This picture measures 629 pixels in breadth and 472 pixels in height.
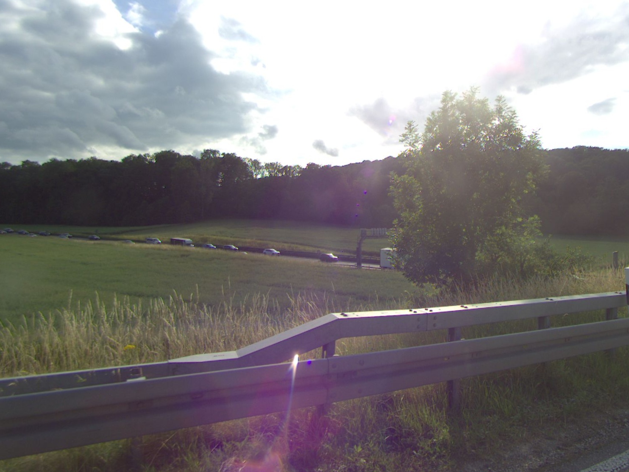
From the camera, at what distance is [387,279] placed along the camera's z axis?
48.4 m

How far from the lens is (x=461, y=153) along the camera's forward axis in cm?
1208

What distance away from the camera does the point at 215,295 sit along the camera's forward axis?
109 ft

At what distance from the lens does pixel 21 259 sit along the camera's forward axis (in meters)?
63.8

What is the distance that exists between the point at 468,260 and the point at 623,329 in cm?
862

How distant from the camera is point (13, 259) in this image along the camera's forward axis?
63.3m

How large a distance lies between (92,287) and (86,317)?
49.1 ft

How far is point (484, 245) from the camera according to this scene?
13181 millimetres

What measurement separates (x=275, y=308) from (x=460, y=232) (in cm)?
1636

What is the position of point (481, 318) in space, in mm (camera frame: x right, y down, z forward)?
(1570, 747, 3807)

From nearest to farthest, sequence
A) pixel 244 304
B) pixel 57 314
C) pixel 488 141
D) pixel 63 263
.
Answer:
pixel 488 141, pixel 57 314, pixel 244 304, pixel 63 263

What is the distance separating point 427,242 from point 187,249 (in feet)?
239

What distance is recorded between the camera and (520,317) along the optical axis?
4.09m

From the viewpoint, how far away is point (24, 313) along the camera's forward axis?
78.2 ft

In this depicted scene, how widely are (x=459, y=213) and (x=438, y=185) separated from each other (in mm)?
1528

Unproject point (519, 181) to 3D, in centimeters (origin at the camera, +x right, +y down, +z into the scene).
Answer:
(636, -162, 1249)

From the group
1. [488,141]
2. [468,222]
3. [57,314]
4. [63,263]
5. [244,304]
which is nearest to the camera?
[488,141]

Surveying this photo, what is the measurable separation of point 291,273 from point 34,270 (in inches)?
1136

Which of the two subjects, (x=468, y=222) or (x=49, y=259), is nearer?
(x=468, y=222)

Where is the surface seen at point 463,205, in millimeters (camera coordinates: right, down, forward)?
(4486, -866, 12271)

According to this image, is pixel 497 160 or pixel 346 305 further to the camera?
pixel 346 305

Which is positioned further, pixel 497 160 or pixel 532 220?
pixel 532 220

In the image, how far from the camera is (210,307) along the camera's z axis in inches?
1155
